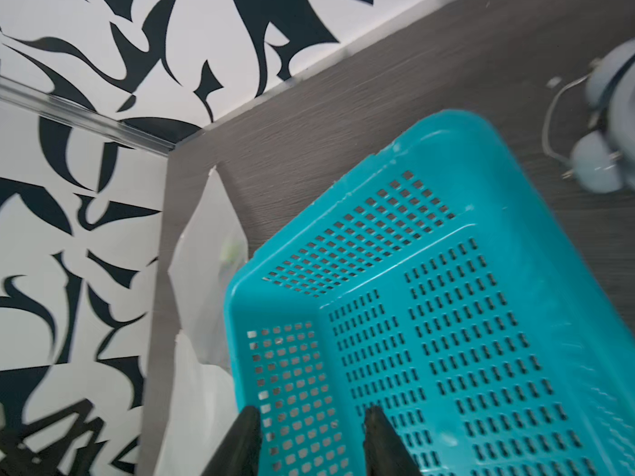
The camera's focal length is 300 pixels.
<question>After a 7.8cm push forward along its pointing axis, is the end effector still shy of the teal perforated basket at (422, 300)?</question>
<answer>yes</answer>
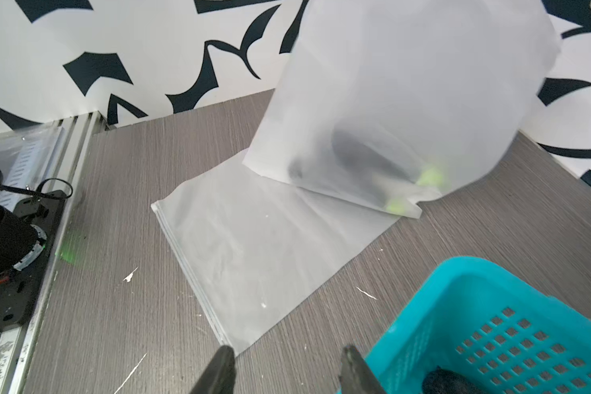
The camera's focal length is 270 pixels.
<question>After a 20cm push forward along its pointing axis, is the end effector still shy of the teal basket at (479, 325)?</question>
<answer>no</answer>
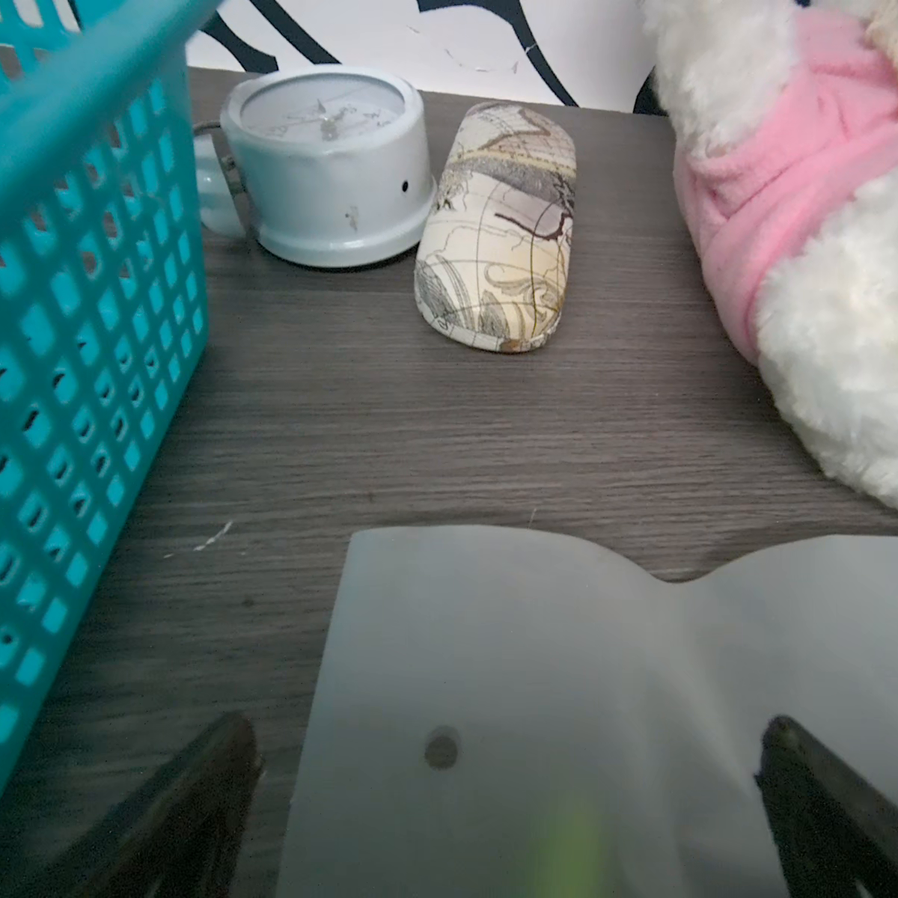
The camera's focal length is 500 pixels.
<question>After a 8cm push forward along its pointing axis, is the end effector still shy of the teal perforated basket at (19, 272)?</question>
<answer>no</answer>
